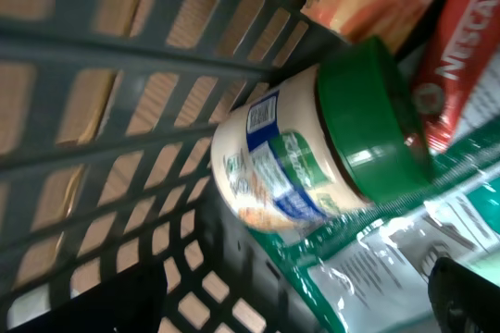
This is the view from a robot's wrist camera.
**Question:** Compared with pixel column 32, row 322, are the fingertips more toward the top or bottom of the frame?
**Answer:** top

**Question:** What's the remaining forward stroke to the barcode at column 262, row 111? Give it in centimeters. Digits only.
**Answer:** 5

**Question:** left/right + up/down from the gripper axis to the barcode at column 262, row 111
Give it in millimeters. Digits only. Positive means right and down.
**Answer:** -13, -38

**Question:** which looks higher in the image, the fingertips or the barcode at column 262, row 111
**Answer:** the barcode at column 262, row 111

